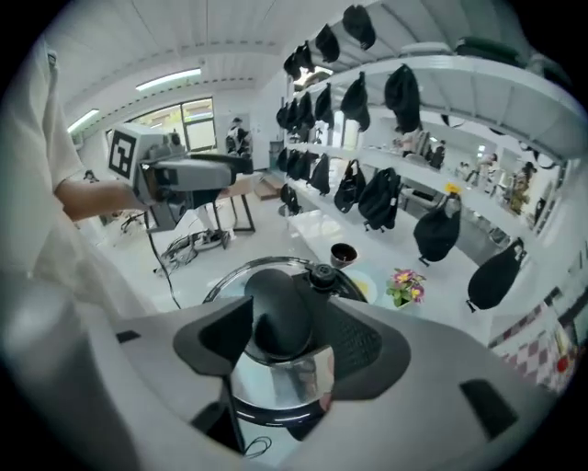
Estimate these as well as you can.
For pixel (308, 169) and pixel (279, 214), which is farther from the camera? Pixel (279, 214) is farther.
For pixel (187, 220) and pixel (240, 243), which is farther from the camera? Pixel (187, 220) is farther.
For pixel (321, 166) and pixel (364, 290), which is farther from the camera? Pixel (321, 166) is farther.
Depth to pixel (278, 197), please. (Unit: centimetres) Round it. Its depth is about 276 cm.
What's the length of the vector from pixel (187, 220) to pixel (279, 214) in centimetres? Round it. Looks like 165 cm.
